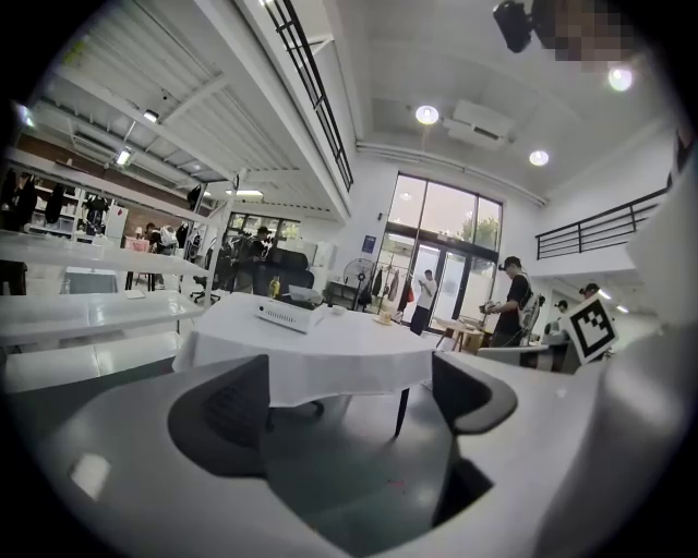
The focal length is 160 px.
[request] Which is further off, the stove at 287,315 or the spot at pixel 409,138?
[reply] The more distant is the spot at pixel 409,138.
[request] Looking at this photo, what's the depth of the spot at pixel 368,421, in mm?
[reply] Roughly 940 millimeters from the viewpoint.
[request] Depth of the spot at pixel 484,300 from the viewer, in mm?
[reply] I'd say 3794 millimeters.
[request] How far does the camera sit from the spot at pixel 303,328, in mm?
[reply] The camera is 617 millimeters from the spot at pixel 303,328.
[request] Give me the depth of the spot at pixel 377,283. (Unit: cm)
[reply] It's 382.7 centimeters away.
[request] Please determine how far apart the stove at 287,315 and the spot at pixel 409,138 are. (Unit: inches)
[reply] Somewhere around 213.4 inches.
